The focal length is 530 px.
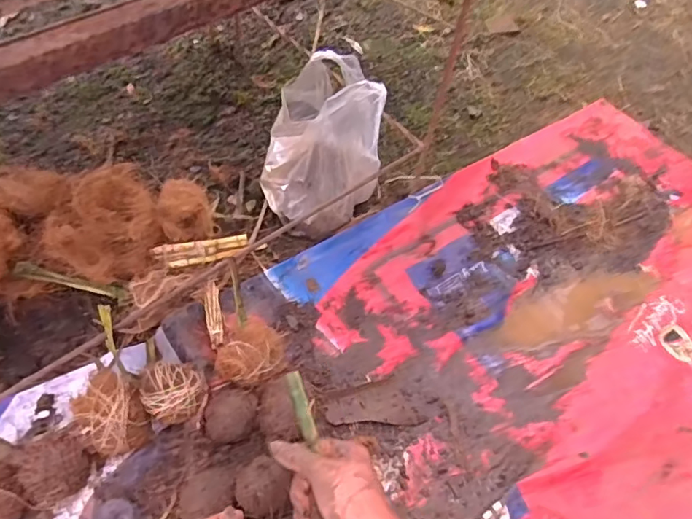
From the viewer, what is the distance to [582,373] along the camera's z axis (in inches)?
31.53

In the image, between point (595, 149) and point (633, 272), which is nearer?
point (633, 272)

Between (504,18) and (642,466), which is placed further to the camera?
(504,18)

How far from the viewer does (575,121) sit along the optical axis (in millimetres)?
1152

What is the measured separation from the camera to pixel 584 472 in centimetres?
70.4

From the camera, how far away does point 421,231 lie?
88.5cm

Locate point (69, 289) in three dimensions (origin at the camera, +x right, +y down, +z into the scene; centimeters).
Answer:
(-40.3, 4.3, 74.9)

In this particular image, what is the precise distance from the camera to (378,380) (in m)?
0.745

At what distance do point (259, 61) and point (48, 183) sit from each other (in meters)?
0.543

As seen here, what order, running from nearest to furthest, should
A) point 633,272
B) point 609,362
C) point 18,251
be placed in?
point 18,251 < point 609,362 < point 633,272

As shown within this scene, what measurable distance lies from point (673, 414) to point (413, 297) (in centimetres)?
38.5

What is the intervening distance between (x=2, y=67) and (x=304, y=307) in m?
0.538

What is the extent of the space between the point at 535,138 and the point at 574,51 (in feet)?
1.470

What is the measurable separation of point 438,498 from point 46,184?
70.0 cm

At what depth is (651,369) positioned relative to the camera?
2.616 ft

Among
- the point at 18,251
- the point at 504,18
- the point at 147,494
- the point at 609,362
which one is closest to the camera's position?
the point at 147,494

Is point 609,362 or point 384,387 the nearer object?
point 384,387

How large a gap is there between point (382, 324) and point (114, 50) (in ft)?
1.810

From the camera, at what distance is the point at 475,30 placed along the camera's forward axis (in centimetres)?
132.8

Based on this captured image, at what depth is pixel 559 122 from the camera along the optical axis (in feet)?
3.725

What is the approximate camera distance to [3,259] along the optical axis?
2.262 ft

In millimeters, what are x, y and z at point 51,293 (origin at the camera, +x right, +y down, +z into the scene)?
(-424, 49, 737)

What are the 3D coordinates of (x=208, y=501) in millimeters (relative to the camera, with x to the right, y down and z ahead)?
(-151, 266, 574)
